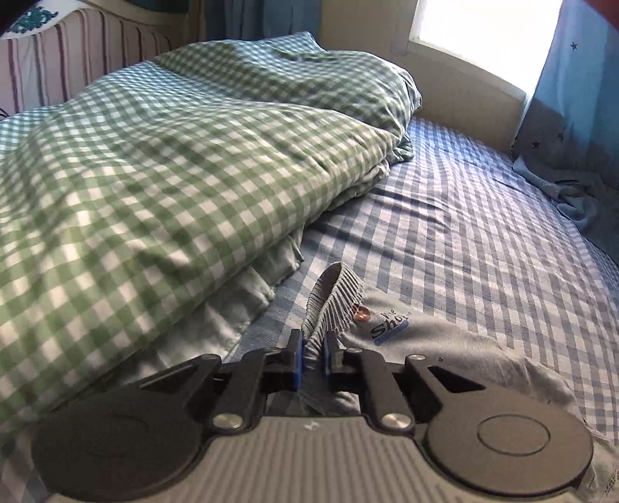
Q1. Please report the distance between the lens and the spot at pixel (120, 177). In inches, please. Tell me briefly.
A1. Estimated at 7.8 inches.

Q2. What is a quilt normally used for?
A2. Keeping warm in bed

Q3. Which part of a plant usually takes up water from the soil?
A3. The roots

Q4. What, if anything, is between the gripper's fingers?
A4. A piece of grey fabric with a ribbed edge is between the fingers.

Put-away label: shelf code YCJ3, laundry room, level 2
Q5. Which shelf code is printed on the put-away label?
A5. YCJ3

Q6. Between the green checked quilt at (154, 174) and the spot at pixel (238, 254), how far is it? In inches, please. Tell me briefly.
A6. roughly 4.2 inches

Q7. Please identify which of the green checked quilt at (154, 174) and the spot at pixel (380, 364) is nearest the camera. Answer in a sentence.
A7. The spot at pixel (380, 364) is the nearer one.

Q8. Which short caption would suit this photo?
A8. A black gripper reaches over a bed with checked bedding near a bright window.

